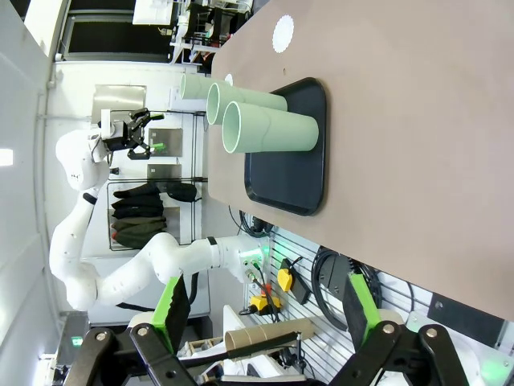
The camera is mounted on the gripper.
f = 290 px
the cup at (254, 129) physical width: 0.071 m
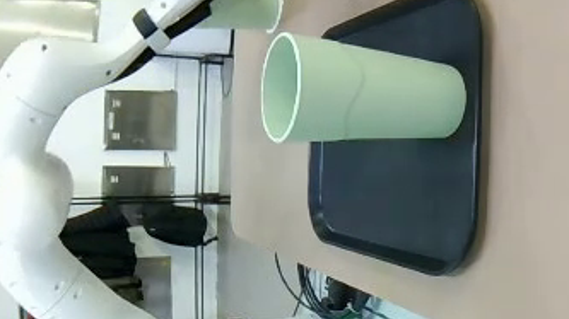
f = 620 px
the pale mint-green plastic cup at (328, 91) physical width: 0.073 m
